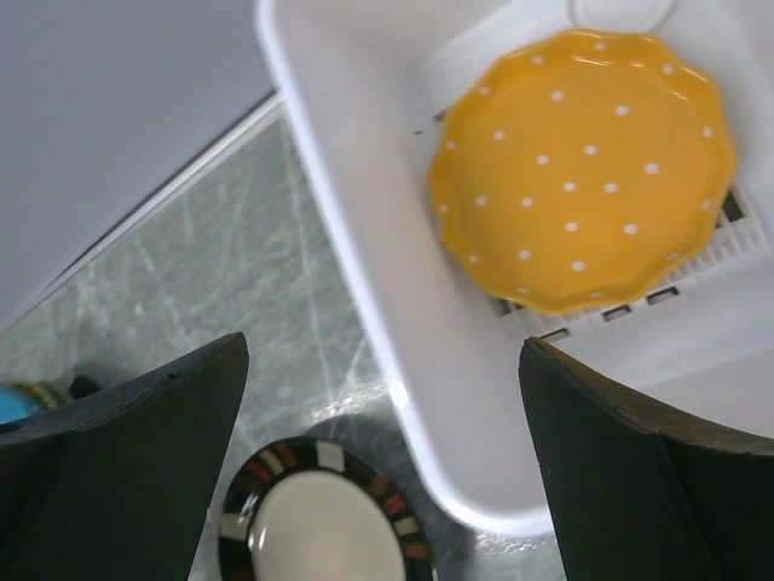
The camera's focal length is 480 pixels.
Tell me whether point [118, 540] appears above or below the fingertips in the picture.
below
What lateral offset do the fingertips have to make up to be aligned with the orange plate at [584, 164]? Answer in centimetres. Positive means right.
13.5
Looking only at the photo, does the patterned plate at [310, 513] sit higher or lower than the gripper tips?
lower
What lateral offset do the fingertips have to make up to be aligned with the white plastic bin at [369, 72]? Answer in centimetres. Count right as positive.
-1.7
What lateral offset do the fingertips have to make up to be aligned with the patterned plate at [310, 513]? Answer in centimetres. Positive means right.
-7.2
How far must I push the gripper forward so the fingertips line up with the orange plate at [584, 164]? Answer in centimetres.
19.6
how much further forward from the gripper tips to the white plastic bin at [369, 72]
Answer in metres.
0.274
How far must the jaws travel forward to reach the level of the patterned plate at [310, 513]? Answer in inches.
1.4
